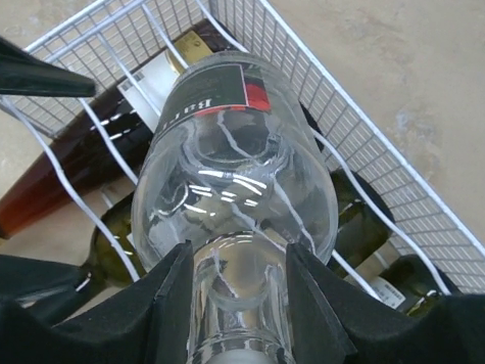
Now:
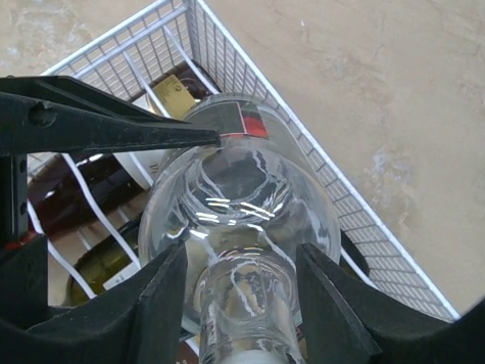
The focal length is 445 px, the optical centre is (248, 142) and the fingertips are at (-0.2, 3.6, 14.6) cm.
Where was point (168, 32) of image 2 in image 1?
out of view
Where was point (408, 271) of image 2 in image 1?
[450, 228]
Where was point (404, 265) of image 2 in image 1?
[445, 222]
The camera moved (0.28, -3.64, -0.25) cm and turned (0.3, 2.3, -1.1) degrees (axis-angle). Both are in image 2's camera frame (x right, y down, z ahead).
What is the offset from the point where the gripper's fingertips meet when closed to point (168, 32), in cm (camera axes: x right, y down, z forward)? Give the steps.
Match in image 1: out of view, so can't triangulate
Depth by eye ≈ 34.7 cm
Right of the camera = (x − centre x) × depth ÷ focal length = (168 − 248) × 34.7 ÷ 445 = -6.2 cm
Down from the camera = (y − centre y) × depth ÷ focal length = (32 − 142) × 34.7 ÷ 445 = -8.6 cm
From the fingertips = (right, down, depth) − fingertips = (-6.2, -8.6, 34.7) − (-0.2, 3.6, 14.6) = (-6.0, -12.2, 20.1) cm
If I closed now, would that point be between the fingertips? no
